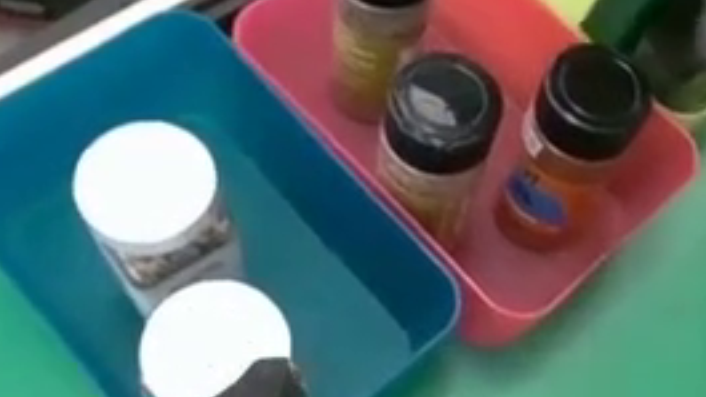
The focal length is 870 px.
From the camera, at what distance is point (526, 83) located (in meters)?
0.443

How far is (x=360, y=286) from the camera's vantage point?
0.412m

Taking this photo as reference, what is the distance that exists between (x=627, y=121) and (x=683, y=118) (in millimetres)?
85

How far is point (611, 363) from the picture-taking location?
394mm

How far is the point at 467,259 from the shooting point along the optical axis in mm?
415

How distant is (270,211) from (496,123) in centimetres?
13.9

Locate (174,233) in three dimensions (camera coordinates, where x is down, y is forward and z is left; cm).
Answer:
(1.2, 30.5, 6.0)

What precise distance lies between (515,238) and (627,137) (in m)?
0.097

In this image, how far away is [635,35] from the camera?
400 mm

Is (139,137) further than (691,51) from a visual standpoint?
No

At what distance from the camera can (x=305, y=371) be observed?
0.390 meters

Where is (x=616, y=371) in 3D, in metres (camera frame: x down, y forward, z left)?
(0.082, 0.392, -0.125)

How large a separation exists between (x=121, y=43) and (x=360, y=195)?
4.78 inches

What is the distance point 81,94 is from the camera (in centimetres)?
39.5

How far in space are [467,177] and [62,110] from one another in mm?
179

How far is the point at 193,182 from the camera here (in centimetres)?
31.3

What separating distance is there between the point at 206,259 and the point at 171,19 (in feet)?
0.391

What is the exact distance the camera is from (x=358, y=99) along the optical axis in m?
0.435

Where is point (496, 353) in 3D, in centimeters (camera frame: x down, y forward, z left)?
(7.2, 39.5, -6.8)
